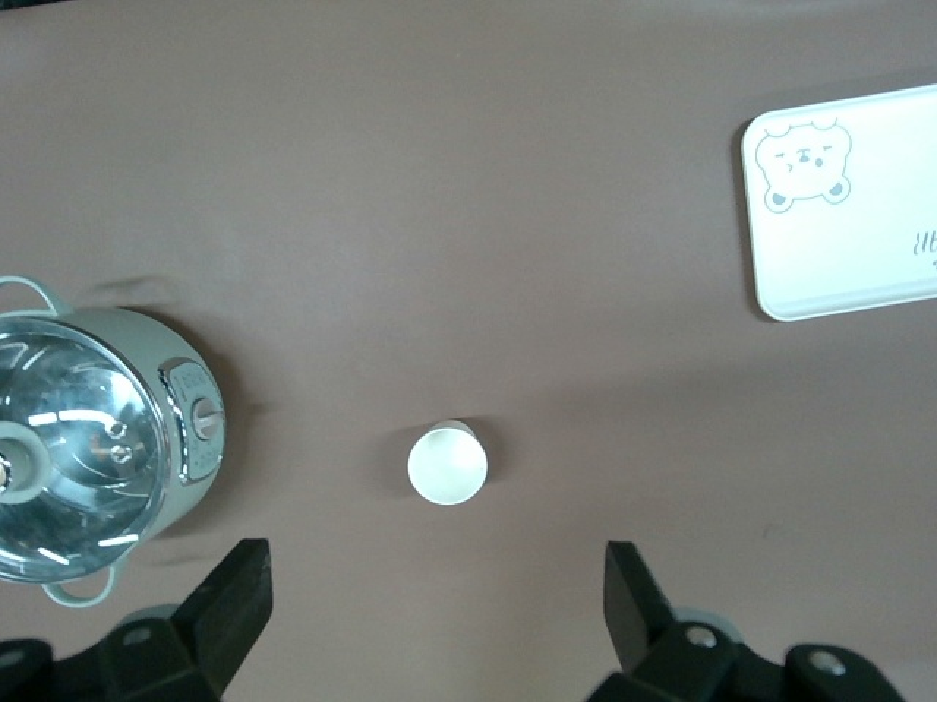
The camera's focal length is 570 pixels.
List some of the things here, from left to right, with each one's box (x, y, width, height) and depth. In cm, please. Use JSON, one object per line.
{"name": "electric cooking pot", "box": [0, 276, 225, 331], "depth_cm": 56.1}
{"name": "white cup", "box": [408, 420, 80, 85], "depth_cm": 55.3}
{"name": "white rectangular tray", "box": [742, 85, 195, 235], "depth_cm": 60.5}

